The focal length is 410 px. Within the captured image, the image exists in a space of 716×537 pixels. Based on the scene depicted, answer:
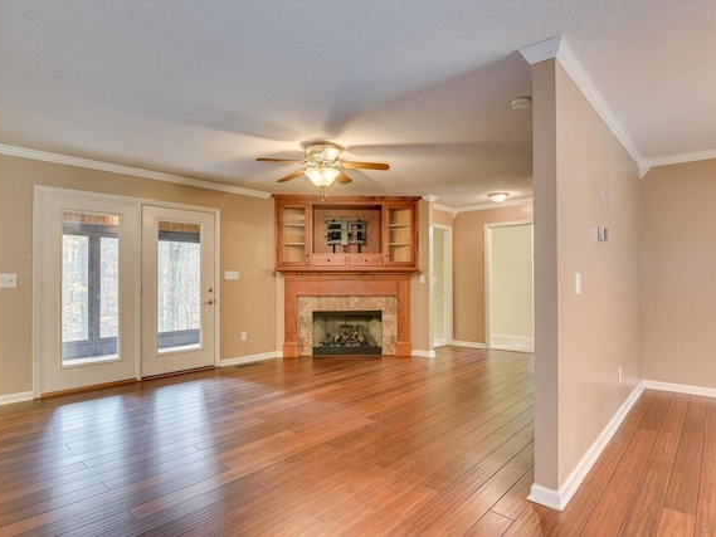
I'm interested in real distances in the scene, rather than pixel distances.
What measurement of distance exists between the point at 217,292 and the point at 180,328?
0.63 m

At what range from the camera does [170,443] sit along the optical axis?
9.72 ft

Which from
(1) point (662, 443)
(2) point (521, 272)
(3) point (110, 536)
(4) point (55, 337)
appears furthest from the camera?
(2) point (521, 272)

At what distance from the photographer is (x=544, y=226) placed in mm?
2140

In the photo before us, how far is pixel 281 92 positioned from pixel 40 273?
3153 millimetres

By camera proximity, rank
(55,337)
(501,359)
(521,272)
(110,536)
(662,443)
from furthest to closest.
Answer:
(521,272)
(501,359)
(55,337)
(662,443)
(110,536)

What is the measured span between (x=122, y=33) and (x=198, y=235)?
3373 millimetres

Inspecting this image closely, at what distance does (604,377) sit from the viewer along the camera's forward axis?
293cm

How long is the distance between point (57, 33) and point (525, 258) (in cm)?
742

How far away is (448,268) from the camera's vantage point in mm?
7134

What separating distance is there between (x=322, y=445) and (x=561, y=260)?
1.99 metres

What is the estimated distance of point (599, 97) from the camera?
271 cm

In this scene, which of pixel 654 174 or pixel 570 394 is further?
pixel 654 174

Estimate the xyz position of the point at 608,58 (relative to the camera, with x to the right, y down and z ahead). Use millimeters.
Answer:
(1384, -1161, 2244)

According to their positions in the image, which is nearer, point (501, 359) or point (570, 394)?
point (570, 394)

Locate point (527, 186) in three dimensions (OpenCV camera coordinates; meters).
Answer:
(2.27, -1.09, 5.44)

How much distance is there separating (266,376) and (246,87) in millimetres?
3331

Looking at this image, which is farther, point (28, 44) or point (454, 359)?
point (454, 359)

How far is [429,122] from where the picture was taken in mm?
3202

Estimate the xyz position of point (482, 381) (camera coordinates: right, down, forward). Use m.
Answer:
(1.41, 1.28, 4.61)

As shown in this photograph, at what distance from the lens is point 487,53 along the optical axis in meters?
2.21

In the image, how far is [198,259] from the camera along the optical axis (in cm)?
525

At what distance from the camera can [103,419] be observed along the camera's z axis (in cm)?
346
